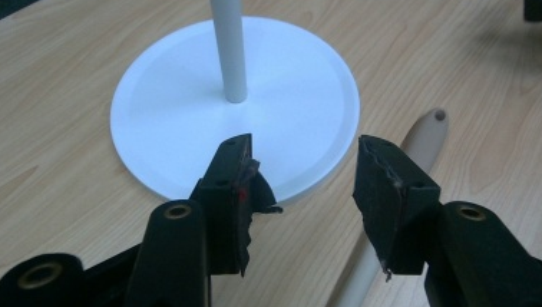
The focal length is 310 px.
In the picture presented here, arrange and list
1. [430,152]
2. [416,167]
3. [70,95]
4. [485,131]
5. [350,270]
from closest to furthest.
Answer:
1. [416,167]
2. [350,270]
3. [430,152]
4. [485,131]
5. [70,95]

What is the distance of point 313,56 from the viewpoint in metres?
0.292

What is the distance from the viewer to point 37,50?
1.028ft

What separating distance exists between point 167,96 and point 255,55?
3.58 inches

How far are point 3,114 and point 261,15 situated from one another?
0.261m

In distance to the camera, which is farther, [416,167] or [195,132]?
[195,132]

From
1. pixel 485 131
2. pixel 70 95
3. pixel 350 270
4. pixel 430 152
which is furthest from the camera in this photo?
pixel 70 95

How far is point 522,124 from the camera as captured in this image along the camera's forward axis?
265mm

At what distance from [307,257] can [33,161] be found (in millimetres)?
227

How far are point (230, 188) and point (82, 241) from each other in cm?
19.4

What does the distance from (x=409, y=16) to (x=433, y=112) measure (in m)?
0.148

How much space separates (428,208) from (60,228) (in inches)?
9.53

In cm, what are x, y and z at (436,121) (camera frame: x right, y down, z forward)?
(13.4, -2.6, 24.8)

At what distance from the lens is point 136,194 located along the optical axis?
23.5 centimetres

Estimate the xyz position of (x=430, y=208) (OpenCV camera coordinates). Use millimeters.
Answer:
(39, 13, 75)

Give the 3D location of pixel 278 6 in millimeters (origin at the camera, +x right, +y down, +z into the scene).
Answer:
(9, -166, 348)

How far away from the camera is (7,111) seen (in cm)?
27.5

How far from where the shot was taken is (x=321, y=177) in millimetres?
228

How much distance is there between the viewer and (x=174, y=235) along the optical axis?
0.212ft

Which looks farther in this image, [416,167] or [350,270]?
[350,270]

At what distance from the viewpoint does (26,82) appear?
29.2 centimetres

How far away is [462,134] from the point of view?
260 mm

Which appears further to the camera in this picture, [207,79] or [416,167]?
[207,79]
